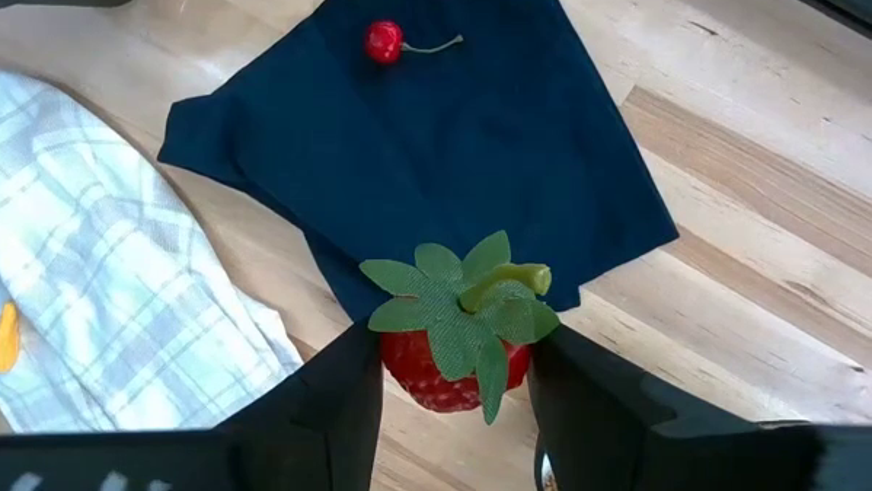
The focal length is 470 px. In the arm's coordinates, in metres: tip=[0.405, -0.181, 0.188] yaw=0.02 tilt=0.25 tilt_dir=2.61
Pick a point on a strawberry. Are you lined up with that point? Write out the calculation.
Strawberry: pixel (462, 319)
Where the gripper would land: (461, 331)
Error right in the image ≈ 0.001 m
Error up in the image ≈ 0.009 m
Image right, in the arm's axes = (cos(yaw), sin(yaw)) = (cos(0.02), sin(0.02)) = (1.000, 0.020)
Image up, in the arm's axes = (-sin(yaw), cos(yaw)) = (-0.020, 1.000)
Move = error right × image right + error up × image up = 0.001 × (1.000, 0.020) + 0.009 × (-0.020, 1.000) = (0.001, 0.009) m
Goal = tip + move = (0.405, -0.181) + (0.001, 0.009) = (0.406, -0.172) m
Distance to move = √(0.001² + 0.009²) = 0.009 m
Lined up (within 0.02 m)? 0.009 < 0.02, so yes
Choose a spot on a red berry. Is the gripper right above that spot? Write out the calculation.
Red berry: pixel (385, 34)
Where the gripper would land: (461, 331)
Error right in the image ≈ -0.064 m
Error up in the image ≈ 0.100 m
Image right, in the arm's axes = (cos(yaw), sin(yaw)) = (cos(0.02), sin(0.02)) = (1.000, 0.020)
Image up, in the arm's axes = (-sin(yaw), cos(yaw)) = (-0.020, 1.000)
Move = error right × image right + error up × image up = -0.064 × (1.000, 0.020) + 0.100 × (-0.020, 1.000) = (-0.066, 0.099) m
Goal = tip + move = (0.405, -0.181) + (-0.066, 0.099) = (0.339, -0.082) m
Distance to move = √((-0.066)² + 0.099²) = 0.119 m
Lined up (within 0.02 m)? 0.119 ≥ 0.02, so no
